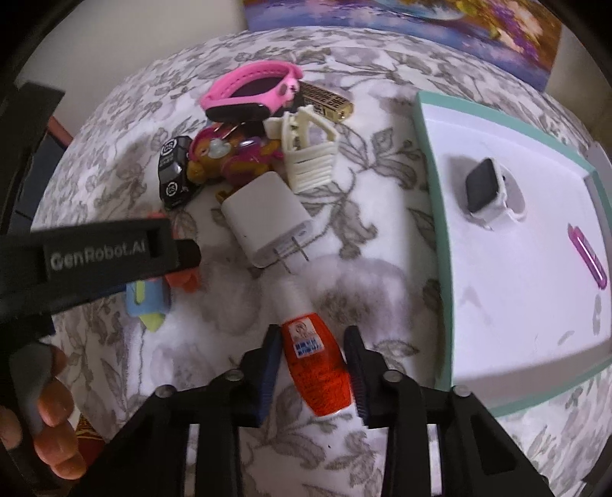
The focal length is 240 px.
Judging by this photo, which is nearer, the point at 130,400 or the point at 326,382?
the point at 326,382

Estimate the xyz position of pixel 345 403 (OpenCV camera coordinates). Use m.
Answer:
(0.017, 0.067, 0.103)

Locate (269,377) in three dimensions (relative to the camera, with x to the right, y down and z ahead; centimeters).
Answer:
(-1.5, 4.1, 8.1)

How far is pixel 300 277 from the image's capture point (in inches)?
5.45

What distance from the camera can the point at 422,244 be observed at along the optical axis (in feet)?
0.440

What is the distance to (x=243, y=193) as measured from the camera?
5.05 inches

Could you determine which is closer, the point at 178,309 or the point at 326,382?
the point at 326,382

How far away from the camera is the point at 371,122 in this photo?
0.534 ft

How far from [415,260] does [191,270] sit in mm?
134

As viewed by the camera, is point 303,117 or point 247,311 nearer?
point 303,117

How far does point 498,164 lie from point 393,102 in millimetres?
115

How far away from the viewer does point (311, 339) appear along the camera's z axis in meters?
0.108

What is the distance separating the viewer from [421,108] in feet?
0.409

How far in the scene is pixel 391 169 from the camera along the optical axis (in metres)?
0.149

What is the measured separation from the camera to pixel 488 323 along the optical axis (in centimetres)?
11.3

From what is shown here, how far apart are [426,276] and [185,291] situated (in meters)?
0.155

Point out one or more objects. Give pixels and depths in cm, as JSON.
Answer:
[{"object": "orange glue bottle", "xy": [316, 363], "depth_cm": 10.1}, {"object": "white tray", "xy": [432, 184], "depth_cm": 12.5}, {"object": "watch", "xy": [486, 191], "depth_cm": 10.7}]

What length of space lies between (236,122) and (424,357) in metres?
0.184
